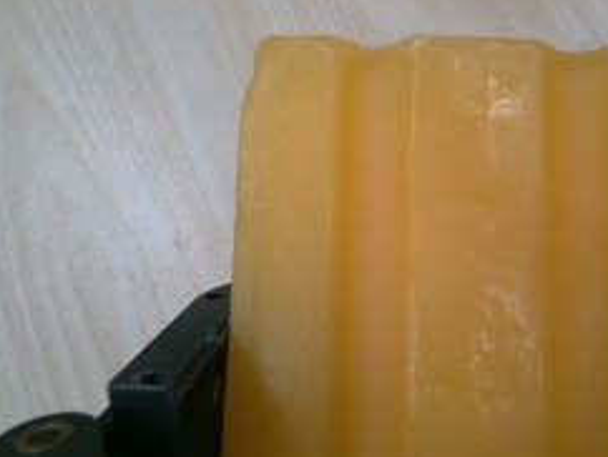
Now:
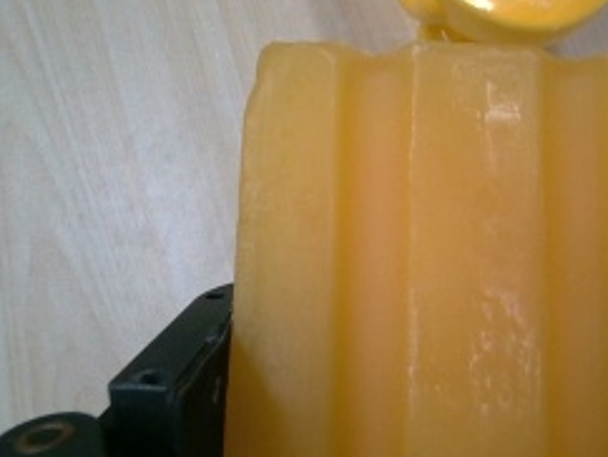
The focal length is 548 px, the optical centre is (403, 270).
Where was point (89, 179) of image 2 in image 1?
[70, 17]
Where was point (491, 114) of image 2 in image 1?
moved
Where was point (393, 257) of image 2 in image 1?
moved
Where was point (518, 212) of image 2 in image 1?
moved
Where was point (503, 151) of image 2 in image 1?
moved
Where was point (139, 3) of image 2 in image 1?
out of view
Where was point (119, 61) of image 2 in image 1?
out of view
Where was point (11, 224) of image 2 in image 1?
out of view
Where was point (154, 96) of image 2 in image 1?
out of view
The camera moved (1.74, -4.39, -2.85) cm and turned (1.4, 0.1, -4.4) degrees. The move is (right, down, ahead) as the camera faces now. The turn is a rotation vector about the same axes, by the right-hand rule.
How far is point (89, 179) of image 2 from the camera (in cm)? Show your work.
Same point in image 1: (70, 17)
Lens distortion: small
With the camera's turn undone = (70, 17) rotated by (-1.4, -0.1, 4.4) degrees = (92, 8)
Shift in y = 8 − 179 = -171 px
Pixels from centre = 8 − 270 = -262 px
Depth = (focal length × move down − pixels from centre × move ahead) ÷ shift = (548 × (-4.39) − (-262) × (-2.85)) ÷ (-171) = (-2405.72 − 746.7) ÷ (-171) = -3152.42 ÷ (-171) = 18.4 cm
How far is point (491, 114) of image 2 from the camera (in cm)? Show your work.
Same point in image 1: it moved, so can't triangulate
Depth by eye ≈ 7.8 cm
